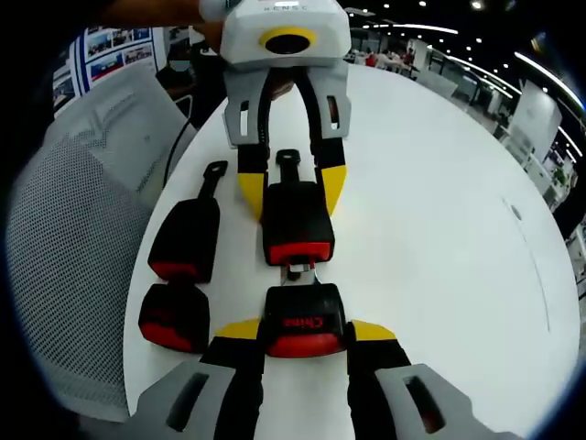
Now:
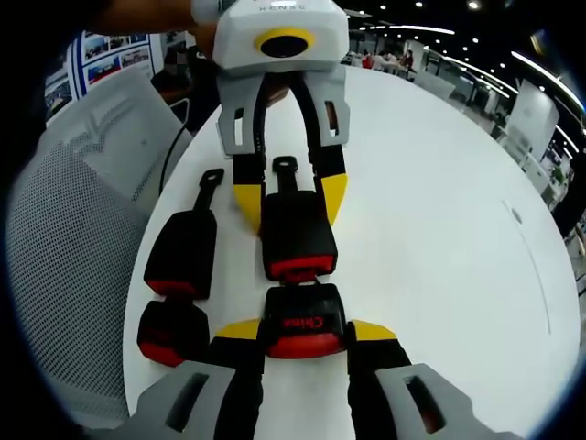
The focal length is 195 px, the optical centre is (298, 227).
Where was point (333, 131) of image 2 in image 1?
[335, 124]
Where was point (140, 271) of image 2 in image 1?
[143, 258]
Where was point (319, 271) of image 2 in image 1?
[317, 259]
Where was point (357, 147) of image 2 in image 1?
[359, 144]
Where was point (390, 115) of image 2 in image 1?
[392, 113]
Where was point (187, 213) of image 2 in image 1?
[191, 201]
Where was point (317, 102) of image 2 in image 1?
[319, 96]
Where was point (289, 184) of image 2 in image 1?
[291, 175]
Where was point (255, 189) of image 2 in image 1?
[258, 178]
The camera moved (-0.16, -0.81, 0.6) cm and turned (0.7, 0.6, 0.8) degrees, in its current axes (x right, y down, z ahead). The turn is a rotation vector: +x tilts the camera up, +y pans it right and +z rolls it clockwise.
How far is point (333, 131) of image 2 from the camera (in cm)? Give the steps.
Same point in image 1: (335, 124)
Lens distortion: too large to triangulate
Estimated depth ≈ 13.5 cm
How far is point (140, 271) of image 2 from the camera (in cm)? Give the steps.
Same point in image 1: (143, 258)
Lens distortion: too large to triangulate
Estimated depth ≈ 14.2 cm
